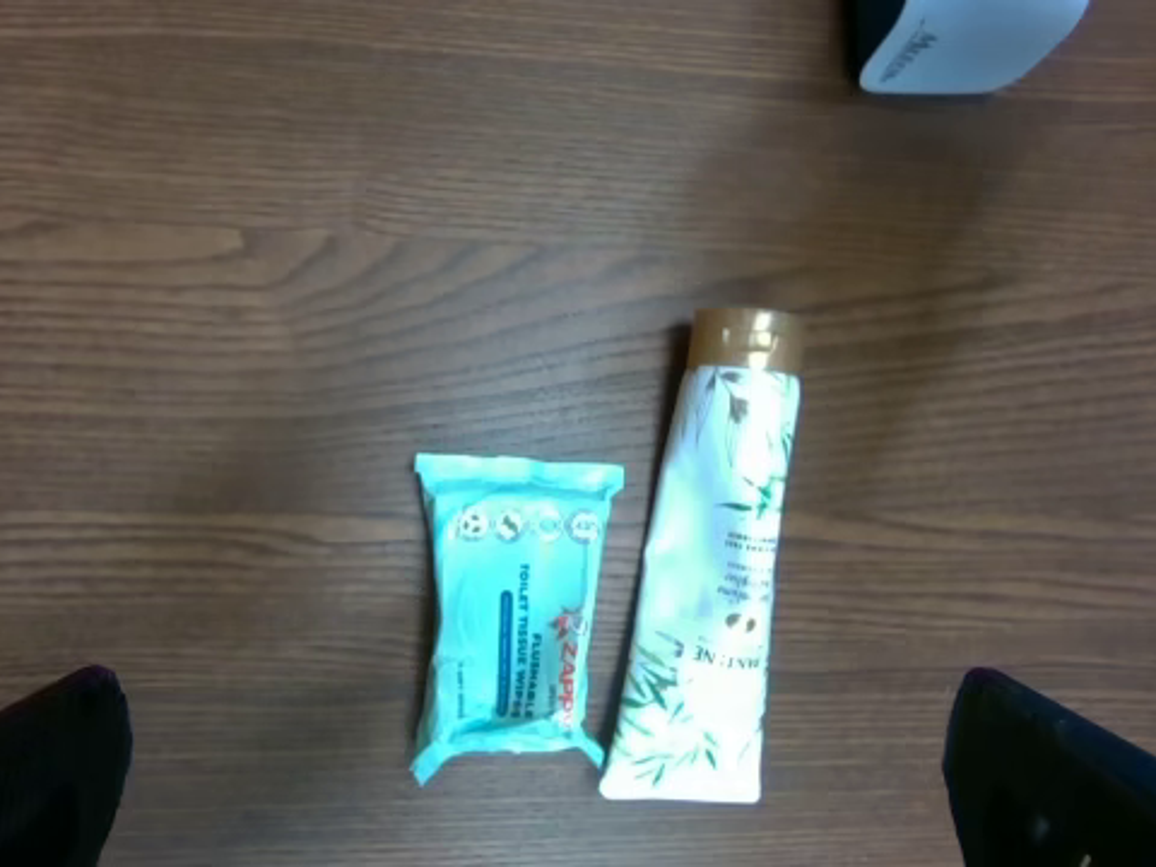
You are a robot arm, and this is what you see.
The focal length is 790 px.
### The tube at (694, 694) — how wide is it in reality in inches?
2.1 inches

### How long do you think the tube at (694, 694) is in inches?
8.1 inches

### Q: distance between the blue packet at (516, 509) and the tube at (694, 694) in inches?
4.1 inches

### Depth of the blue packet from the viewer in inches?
12.6 inches

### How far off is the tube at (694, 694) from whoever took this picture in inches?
12.4 inches

